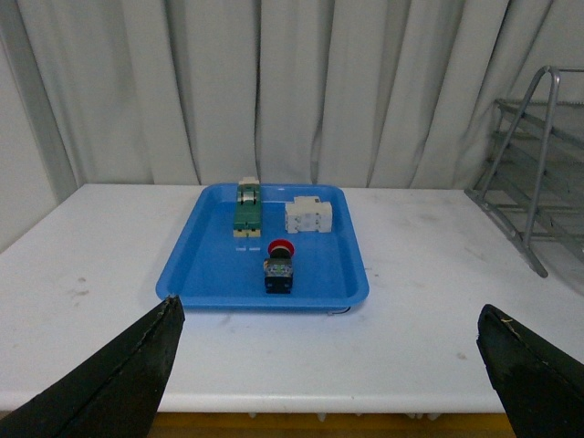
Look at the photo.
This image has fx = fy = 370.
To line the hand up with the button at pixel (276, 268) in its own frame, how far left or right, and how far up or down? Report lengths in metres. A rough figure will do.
You'd move 0.03 m left and 0.22 m down.
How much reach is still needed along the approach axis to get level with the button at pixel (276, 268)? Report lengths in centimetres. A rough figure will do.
Estimated 31 cm.
